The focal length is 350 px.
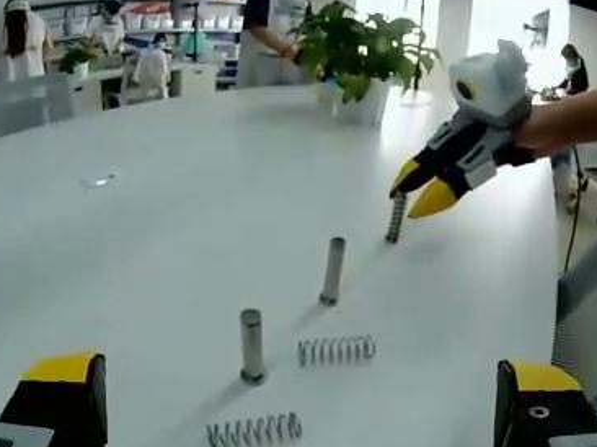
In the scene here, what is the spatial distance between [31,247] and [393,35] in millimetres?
854

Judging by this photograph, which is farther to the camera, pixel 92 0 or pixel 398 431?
pixel 92 0

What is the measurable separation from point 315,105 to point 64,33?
165.97 inches

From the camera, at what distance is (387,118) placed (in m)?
0.983

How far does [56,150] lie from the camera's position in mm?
595

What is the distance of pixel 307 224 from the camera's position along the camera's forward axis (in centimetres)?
39.2

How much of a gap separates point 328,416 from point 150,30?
4916mm

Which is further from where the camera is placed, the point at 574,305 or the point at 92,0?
the point at 92,0

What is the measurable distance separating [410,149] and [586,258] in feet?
1.557

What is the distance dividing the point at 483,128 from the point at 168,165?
466 mm

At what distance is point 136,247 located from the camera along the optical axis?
1.070 ft

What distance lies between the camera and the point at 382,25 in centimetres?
74.2

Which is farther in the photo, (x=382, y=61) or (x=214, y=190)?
(x=382, y=61)

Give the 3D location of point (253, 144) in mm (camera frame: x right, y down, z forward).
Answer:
(-88, -153, 656)

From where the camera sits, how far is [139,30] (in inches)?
146.44

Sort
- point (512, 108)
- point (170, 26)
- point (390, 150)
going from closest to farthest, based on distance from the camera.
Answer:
point (512, 108)
point (390, 150)
point (170, 26)

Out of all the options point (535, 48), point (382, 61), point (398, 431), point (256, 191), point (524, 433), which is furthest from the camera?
point (535, 48)

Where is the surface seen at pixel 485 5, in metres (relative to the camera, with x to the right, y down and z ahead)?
(2.768, -3.200, 3.809)

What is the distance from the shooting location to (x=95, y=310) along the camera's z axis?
24.1 centimetres

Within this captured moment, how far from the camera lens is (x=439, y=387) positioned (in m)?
0.202

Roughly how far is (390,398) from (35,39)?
2.415 metres

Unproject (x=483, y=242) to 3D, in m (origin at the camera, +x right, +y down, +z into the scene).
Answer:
(0.222, 0.025, 0.372)

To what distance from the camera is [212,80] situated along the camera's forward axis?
2.998m
